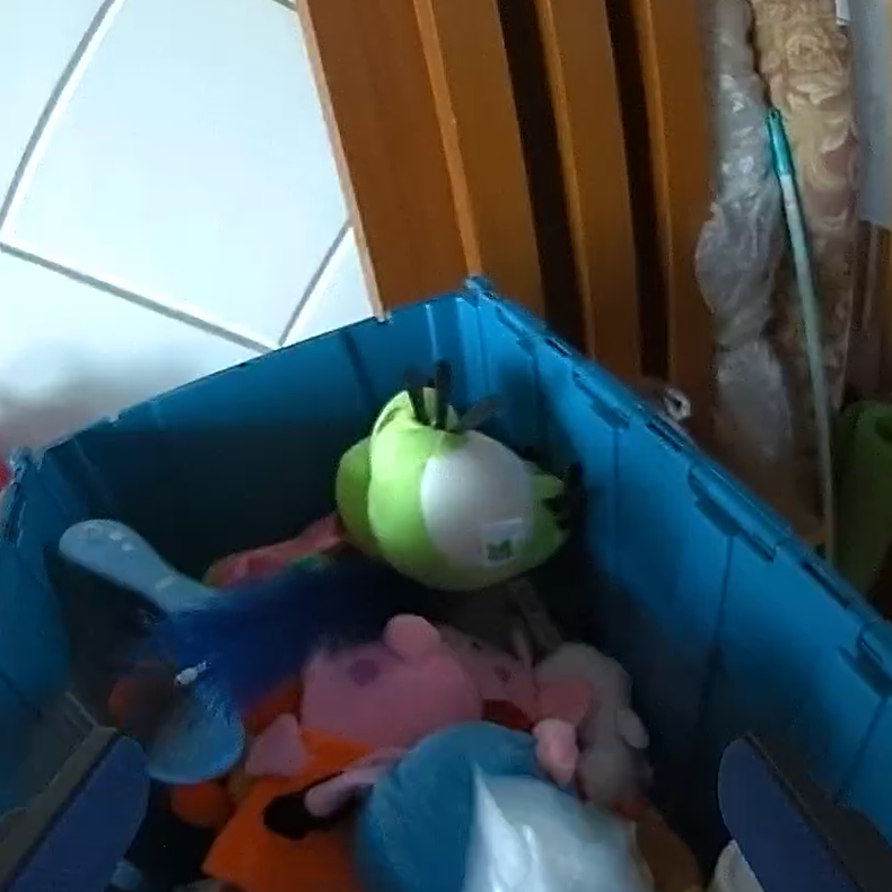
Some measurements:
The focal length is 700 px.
Suppose you trimmed away the right half of the picture. Would most of the blue crate at 733,633 remain? no
Would the centre of the photo get closer to the blue crate at 733,633 if the blue crate at 733,633 were nudged slightly rightward? no
